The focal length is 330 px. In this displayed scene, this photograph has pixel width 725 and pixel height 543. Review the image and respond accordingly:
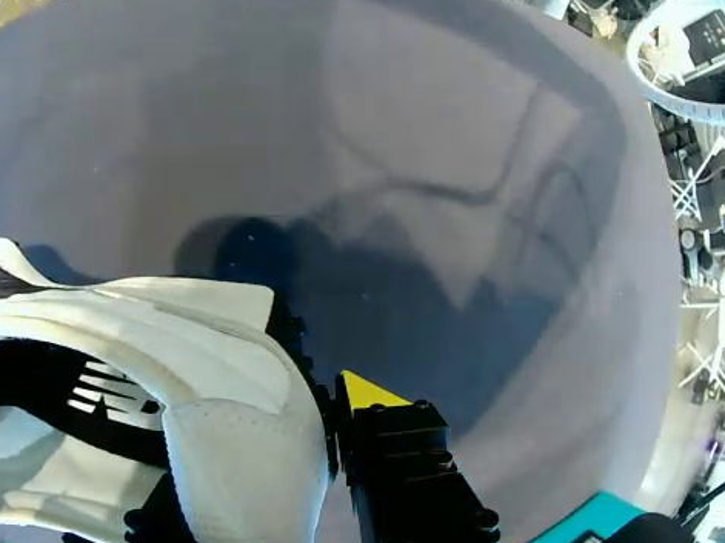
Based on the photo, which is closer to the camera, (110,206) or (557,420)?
(110,206)

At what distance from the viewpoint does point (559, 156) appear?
25.2cm

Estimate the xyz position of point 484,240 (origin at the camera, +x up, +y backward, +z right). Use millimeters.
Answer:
(21, -221, 88)

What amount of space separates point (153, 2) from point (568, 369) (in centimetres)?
48.7

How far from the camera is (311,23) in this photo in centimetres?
19.3

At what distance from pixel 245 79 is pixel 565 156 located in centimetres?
28.6

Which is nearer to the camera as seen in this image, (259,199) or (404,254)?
(259,199)

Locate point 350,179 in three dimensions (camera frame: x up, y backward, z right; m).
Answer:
(0.057, -0.196, -0.007)

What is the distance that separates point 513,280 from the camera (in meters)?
0.23

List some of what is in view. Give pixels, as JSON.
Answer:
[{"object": "white shoe", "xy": [133, 349]}]

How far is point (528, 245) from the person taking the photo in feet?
0.77

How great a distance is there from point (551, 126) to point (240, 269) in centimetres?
29.9

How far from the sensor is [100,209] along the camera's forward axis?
0.498 feet

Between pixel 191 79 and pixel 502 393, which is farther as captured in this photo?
pixel 502 393

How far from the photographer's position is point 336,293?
191 mm

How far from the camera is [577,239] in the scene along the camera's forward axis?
10.00 inches

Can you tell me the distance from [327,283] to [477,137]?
0.16 metres

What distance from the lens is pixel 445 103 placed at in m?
0.22
